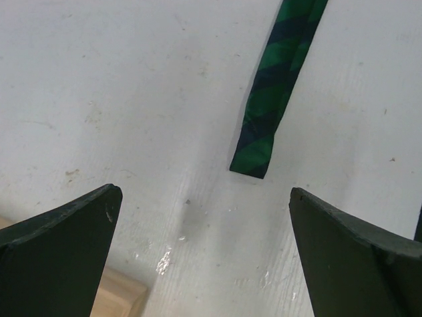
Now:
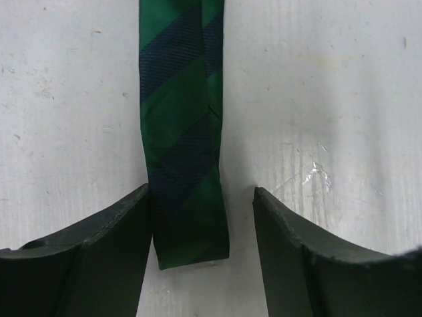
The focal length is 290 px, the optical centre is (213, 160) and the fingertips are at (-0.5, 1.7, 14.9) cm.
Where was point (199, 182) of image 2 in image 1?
[262, 136]
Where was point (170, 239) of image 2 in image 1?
[242, 158]
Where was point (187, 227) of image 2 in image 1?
[252, 156]
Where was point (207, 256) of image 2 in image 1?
[255, 174]
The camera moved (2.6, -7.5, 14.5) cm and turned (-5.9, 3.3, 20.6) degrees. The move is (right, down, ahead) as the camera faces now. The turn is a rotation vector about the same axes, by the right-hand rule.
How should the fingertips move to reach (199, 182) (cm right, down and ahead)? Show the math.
Match in image 1: (262, 136)
Lens distortion: small
With the camera's turn undone = (262, 136) rotated by (5.9, -3.3, -20.6) degrees = (229, 93)
Parallax in y = 93 - 182 = -89 px
Pixels from centre = 93 - 160 = -67 px
Depth = (focal length × move down - pixels from centre × move ahead) / parallax = (290 × (-7.5) - (-67) × 14.5) / (-89) = (-2175 - (-971.5)) / (-89) = -1203.5 / (-89) = 13.5 cm
Right of the camera = (x - centre x) × depth / focal length = (199 - 213) × 13.5 / 290 = -0.7 cm
Down from the camera = (y - centre y) × depth / focal length = (182 - 160) × 13.5 / 290 = 1.0 cm
Offset = (right, down, depth) - fingertips = (-0.7, 1.0, 13.5) - (-0.5, 1.7, 14.9) = (-0.2, -0.7, -1.4) cm
Between the fingers? maybe
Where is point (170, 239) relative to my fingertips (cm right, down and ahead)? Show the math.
Match in image 1: (242, 158)
Lens distortion: small
With the camera's turn undone = (242, 158) rotated by (5.9, -3.3, -20.6) degrees = (218, 122)
Parallax in y = 122 - 239 = -117 px
Pixels from centre = 122 - 160 = -38 px
Depth = (focal length × move down - pixels from centre × move ahead) / parallax = (290 × (-7.5) - (-38) × 14.5) / (-117) = (-2175 - (-551)) / (-117) = -1624 / (-117) = 13.9 cm
Right of the camera = (x - centre x) × depth / focal length = (170 - 213) × 13.9 / 290 = -2.1 cm
Down from the camera = (y - centre y) × depth / focal length = (239 - 160) × 13.9 / 290 = 3.8 cm
Offset = (right, down, depth) - fingertips = (-2.1, 3.8, 13.9) - (-0.5, 1.7, 14.9) = (-1.6, 2.1, -1.0) cm
Between the fingers? yes
